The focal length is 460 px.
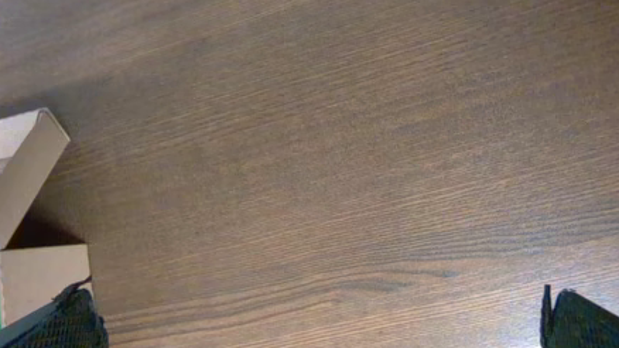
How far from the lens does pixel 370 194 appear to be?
407mm

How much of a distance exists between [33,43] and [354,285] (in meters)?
0.418

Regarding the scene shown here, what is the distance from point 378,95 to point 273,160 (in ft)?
0.371

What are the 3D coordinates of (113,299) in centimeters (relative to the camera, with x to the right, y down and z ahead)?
(-18.4, 11.7, 44.5)

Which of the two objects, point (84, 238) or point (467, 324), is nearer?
point (467, 324)

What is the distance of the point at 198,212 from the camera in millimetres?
436

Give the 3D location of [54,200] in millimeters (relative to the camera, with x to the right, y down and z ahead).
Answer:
(-254, 26, 467)

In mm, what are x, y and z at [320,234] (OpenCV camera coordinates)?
(10, 53, 413)

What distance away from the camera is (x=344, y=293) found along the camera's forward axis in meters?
0.404

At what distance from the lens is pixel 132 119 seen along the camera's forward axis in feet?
1.503

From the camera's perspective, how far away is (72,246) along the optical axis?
0.437 metres

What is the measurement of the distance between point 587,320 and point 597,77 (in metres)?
0.373

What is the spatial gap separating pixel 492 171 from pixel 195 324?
0.297m

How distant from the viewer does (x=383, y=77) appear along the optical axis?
414 millimetres

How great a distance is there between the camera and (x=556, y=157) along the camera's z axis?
0.380 m

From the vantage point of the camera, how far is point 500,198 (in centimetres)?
38.6

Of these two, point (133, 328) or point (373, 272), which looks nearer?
point (373, 272)

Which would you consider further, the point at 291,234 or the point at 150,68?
the point at 150,68

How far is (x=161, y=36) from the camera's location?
461mm

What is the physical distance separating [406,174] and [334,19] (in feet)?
0.531

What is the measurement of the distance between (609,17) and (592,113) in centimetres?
8.8
